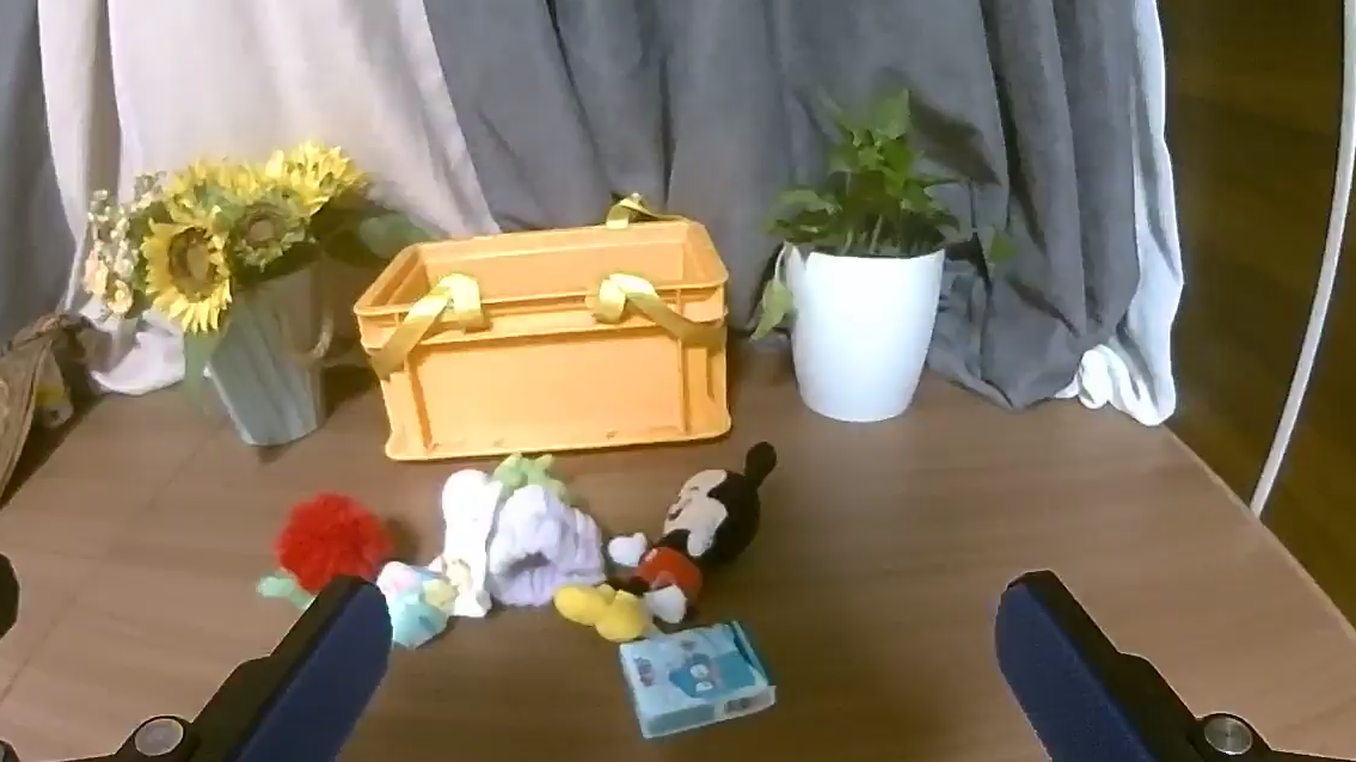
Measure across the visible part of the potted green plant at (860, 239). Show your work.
Real span ~ 28.9 cm
Endpoints: (821, 414), (893, 93)
Span in the image = sqrt((893 - 821)**2 + (414 - 93)**2) = 329 px
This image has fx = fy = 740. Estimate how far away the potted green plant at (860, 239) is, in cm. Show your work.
Distance from the camera = focal length * real span / span in the image = 740 * 28.9 / 329 = 65.0 cm
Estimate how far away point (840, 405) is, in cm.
63.3
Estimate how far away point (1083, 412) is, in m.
0.634
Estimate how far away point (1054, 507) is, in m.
0.506
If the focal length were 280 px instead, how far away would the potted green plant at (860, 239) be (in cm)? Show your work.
Distance from the camera = focal length * real span / span in the image = 280 * 28.9 / 329 = 24.6 cm
